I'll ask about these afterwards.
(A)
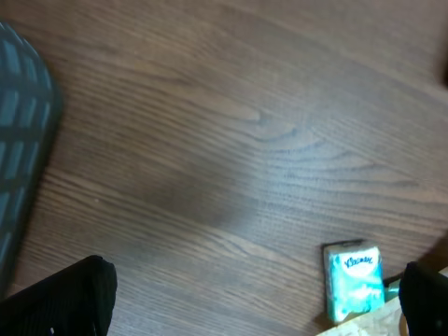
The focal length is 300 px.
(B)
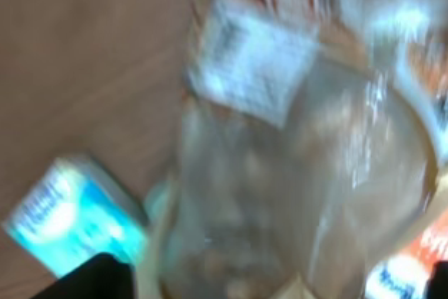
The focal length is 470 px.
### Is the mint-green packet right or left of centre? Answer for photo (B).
left

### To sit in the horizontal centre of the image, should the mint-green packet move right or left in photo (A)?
left

